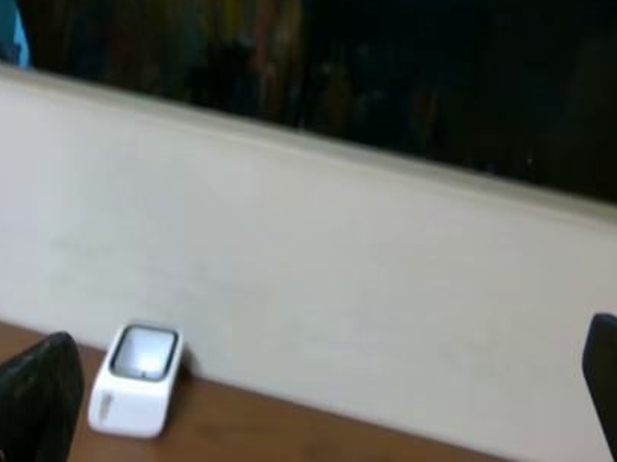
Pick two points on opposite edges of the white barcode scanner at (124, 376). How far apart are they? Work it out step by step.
True span ≈ 8.9 cm
Edges: (98, 370), (172, 389)
Span in the image = √((172 − 98)² + (389 − 370)²) = 76 px
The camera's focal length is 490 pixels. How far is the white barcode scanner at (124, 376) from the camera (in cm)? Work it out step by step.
Depth = focal length × true span ÷ span in the image = 490 × 8.9 ÷ 76 = 57.4 cm
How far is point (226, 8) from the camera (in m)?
0.683
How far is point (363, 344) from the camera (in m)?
0.689
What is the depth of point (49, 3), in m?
0.709
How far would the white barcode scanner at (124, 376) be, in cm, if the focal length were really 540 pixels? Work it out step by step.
Depth = focal length × true span ÷ span in the image = 540 × 8.9 ÷ 76 = 63.2 cm
